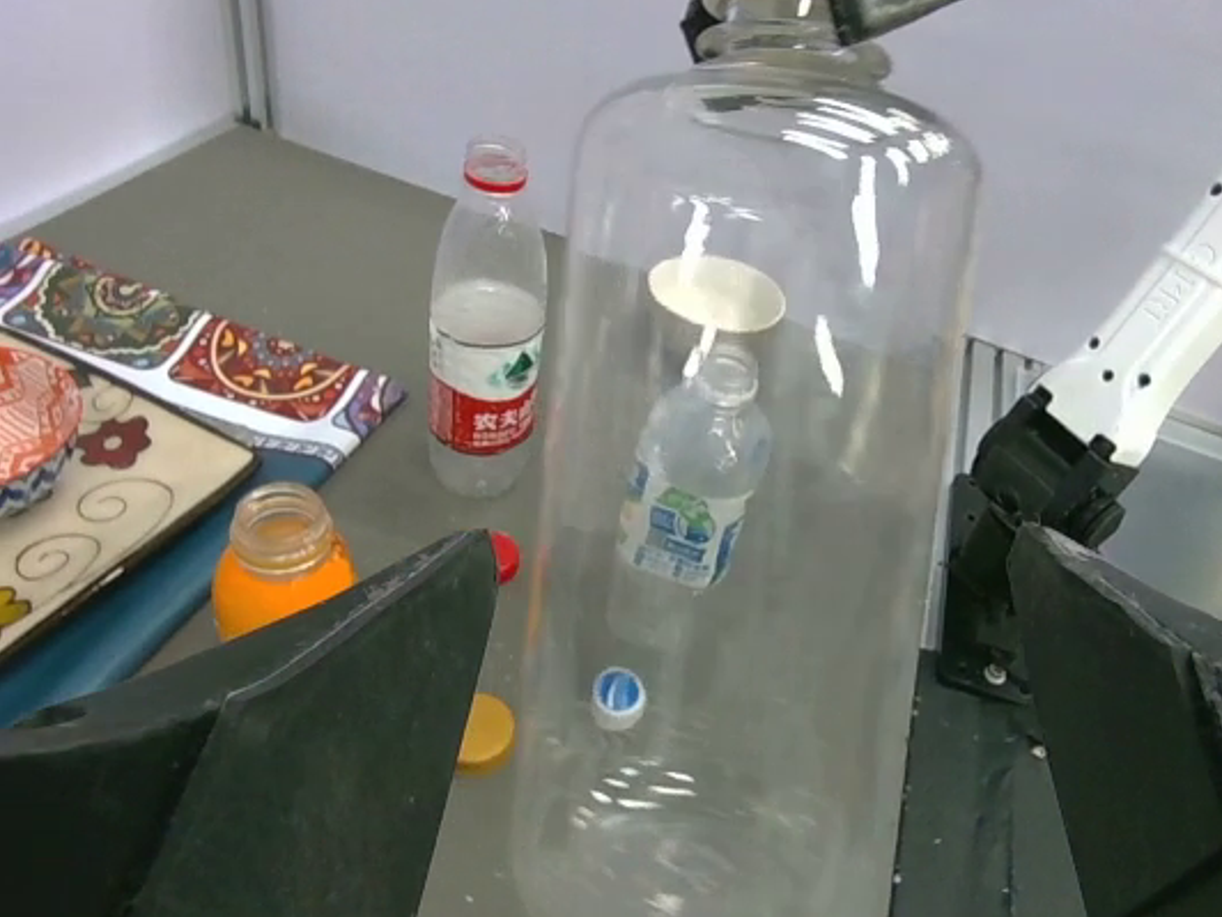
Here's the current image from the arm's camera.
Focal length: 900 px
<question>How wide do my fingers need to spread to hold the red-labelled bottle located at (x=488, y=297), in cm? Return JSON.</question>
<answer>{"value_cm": 6.1}</answer>
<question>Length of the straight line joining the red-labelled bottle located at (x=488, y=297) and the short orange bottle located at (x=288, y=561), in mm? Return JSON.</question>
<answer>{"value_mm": 167}</answer>
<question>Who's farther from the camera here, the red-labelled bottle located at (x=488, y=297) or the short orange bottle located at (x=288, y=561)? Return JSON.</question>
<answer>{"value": "red-labelled bottle"}</answer>
